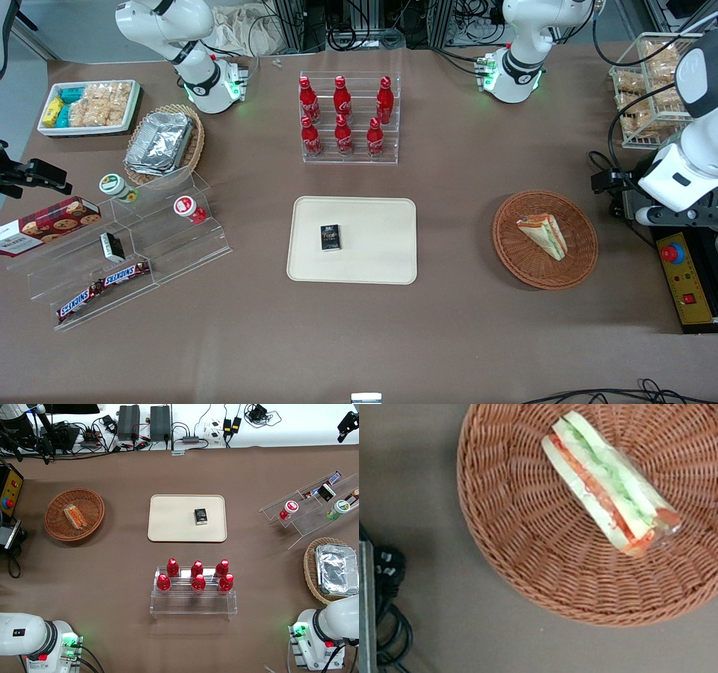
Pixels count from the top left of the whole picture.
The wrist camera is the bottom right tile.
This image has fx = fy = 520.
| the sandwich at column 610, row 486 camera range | 42.7 cm. |
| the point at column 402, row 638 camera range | 63.3 cm. |
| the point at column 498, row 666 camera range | 62.4 cm. |
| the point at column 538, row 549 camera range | 54.5 cm. |
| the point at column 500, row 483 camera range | 52.7 cm. |
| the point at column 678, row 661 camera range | 57.7 cm. |
